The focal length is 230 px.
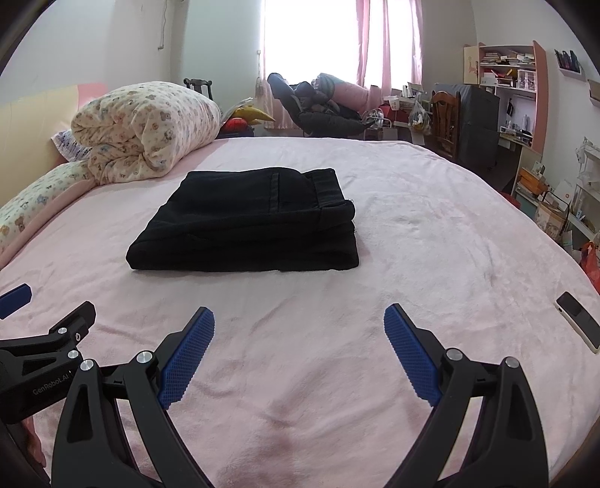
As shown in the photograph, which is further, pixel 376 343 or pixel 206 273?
pixel 206 273

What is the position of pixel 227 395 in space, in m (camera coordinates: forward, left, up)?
(0.150, 0.058, -0.120)

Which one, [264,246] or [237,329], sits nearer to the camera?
[237,329]

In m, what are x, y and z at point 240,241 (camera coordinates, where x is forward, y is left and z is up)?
(0.275, 0.073, 0.005)

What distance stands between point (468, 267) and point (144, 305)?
442 millimetres

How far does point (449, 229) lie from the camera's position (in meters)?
0.374

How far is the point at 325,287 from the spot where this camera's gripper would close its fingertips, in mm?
134

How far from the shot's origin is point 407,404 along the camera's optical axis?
13.8cm

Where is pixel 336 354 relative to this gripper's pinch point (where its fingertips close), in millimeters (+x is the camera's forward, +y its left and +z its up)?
(57, -31, -60)

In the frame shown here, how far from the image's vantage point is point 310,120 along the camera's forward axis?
1.455 m

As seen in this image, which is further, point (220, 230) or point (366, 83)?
point (366, 83)

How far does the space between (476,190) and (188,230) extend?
0.784m

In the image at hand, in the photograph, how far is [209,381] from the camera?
15.9cm

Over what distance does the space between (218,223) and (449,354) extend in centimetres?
26.1

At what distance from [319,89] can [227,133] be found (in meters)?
0.769

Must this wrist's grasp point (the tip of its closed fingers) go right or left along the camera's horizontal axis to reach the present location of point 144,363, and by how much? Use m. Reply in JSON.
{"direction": "left", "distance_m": 0.056}

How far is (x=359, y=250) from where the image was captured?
0.317 m

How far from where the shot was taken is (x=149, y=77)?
1.422m

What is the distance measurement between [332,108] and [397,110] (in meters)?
0.746

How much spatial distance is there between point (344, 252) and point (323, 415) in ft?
0.637

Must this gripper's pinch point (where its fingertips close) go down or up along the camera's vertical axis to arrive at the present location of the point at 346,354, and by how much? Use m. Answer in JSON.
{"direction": "down", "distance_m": 0.060}

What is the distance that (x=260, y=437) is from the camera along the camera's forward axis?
0.122 meters

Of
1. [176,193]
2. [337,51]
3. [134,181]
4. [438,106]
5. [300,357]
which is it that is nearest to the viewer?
[300,357]

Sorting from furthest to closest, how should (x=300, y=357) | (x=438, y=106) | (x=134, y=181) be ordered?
(x=438, y=106), (x=134, y=181), (x=300, y=357)

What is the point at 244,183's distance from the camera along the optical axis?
382mm

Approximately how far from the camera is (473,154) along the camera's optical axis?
1.350 m

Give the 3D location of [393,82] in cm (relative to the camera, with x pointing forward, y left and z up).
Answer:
(189.2, -101.1, 175.6)
